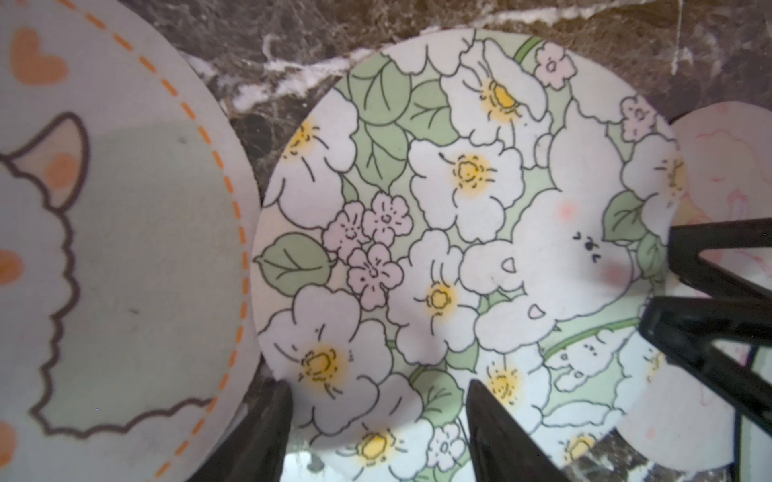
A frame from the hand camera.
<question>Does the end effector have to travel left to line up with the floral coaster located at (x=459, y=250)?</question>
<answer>no</answer>
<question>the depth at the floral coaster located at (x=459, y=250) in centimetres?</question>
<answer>10.6</answer>
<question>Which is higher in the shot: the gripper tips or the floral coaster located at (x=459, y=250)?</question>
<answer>the floral coaster located at (x=459, y=250)</answer>
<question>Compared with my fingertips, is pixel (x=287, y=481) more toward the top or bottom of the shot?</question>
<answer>bottom</answer>
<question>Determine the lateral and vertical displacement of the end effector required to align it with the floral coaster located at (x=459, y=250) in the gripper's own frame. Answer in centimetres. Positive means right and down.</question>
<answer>(3.1, -3.7)</answer>
